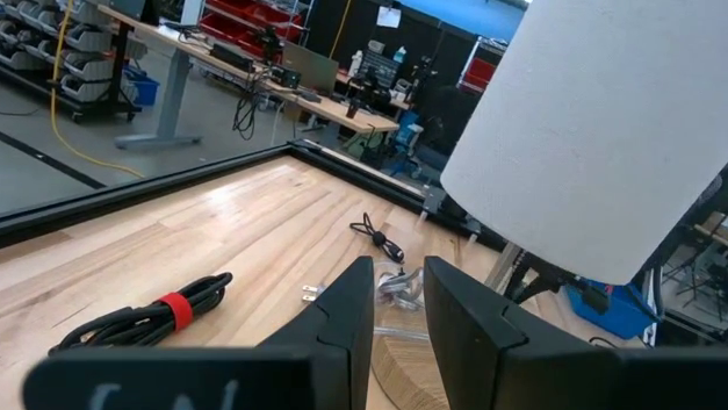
[request] Quick one: the spot at pixel (148, 257) or the spot at pixel (475, 64), which is farther out from the camera?
(A) the spot at pixel (148, 257) (B) the spot at pixel (475, 64)
[reply] (B) the spot at pixel (475, 64)
[request] Tell me the distance between the spot at pixel (259, 247) and the spot at pixel (420, 311).
(A) 10.6 centimetres (B) 2.8 centimetres (C) 5.5 centimetres (D) 20.6 centimetres
[reply] (D) 20.6 centimetres
[request] Does the spot at pixel (259, 247) appear closer to the camera than the spot at pixel (533, 115) in this picture?
(A) Yes (B) No
[reply] (B) No
[request] Between the spot at pixel (533, 115) and the spot at pixel (475, 64), how far is it?
(A) 441.2 centimetres (B) 117.5 centimetres (C) 227.7 centimetres (D) 60.7 centimetres
[reply] (A) 441.2 centimetres
[request] Now determine: the spot at pixel (518, 152) or the spot at pixel (420, 311), which is farther from the camera?
(A) the spot at pixel (518, 152) (B) the spot at pixel (420, 311)
[reply] (B) the spot at pixel (420, 311)
